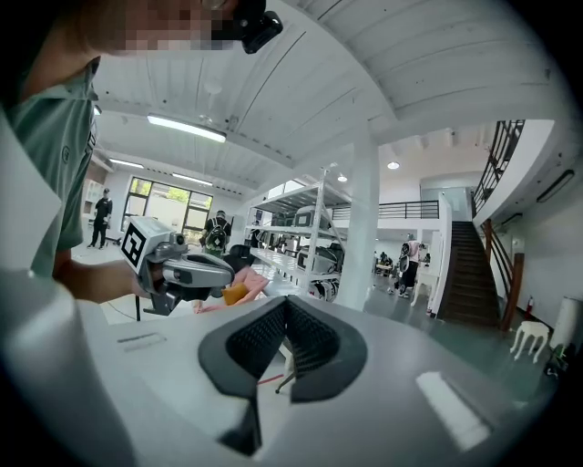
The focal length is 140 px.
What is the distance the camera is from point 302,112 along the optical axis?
58.71 inches

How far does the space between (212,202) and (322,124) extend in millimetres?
5049

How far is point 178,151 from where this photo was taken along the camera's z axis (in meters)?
2.599

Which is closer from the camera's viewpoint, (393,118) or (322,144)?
(393,118)

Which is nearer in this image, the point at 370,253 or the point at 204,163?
the point at 370,253

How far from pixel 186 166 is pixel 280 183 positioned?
276.8 cm

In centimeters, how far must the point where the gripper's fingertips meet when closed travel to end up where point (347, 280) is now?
140.8

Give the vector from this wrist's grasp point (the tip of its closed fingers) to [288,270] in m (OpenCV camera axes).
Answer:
(-0.008, 0.362, 1.300)

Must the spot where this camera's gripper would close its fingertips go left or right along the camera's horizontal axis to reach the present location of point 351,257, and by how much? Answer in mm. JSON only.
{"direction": "right", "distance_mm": 632}

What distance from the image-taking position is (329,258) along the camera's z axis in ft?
4.702

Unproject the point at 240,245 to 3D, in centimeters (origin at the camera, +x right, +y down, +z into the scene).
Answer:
(-70.6, 21.6, 189.0)

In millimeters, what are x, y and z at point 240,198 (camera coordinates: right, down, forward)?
(-2155, -1396, 5714)

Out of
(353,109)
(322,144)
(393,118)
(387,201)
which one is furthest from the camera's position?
(387,201)

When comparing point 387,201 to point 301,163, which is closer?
point 301,163

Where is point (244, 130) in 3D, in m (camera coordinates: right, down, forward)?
(-0.761, -1.679, 1.972)

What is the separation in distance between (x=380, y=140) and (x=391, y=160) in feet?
20.022

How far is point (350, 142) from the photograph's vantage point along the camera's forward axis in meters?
1.569

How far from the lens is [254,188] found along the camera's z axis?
4348 mm

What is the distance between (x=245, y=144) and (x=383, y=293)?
4.632m

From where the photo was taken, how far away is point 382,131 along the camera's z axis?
1213 millimetres

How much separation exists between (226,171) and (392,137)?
4.025 m

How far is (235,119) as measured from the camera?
1.720 m

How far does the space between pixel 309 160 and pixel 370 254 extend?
185.8 cm

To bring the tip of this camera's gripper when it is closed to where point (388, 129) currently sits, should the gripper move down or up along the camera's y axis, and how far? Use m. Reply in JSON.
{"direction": "up", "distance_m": 1.190}

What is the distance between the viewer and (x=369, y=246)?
4.149ft

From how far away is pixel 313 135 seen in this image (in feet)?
6.229

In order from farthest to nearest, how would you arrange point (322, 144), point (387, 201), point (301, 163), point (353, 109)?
point (387, 201) > point (301, 163) > point (322, 144) > point (353, 109)
